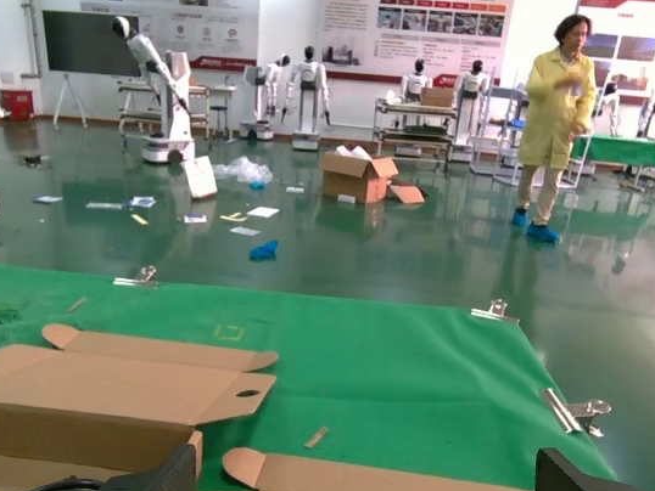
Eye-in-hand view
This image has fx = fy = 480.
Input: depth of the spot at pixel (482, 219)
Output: 421.3 centimeters
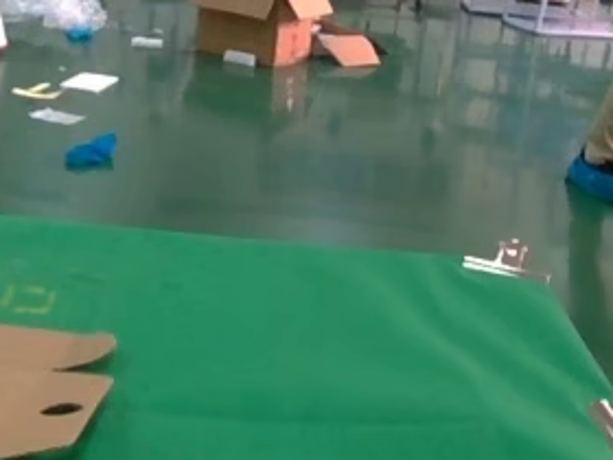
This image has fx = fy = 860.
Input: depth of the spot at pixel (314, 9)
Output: 436.7 centimeters
